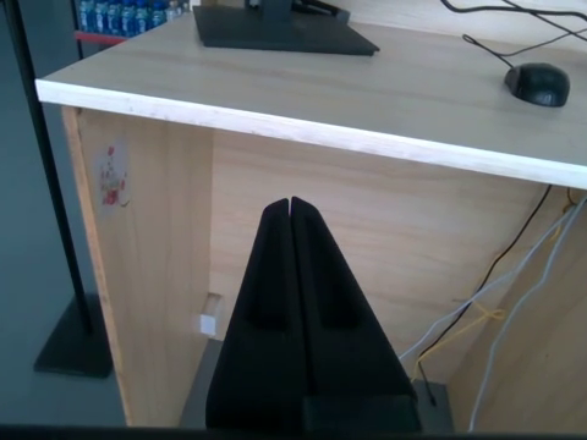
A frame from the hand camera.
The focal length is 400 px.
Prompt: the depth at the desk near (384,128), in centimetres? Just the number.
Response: 31.5

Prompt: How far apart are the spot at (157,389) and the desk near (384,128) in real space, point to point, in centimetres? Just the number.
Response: 60.7

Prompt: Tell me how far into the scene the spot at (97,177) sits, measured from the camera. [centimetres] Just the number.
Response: 38.0

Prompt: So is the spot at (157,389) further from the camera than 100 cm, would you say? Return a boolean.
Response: False

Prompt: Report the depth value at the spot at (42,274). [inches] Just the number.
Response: 48.8

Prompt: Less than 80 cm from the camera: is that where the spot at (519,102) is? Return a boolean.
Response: True

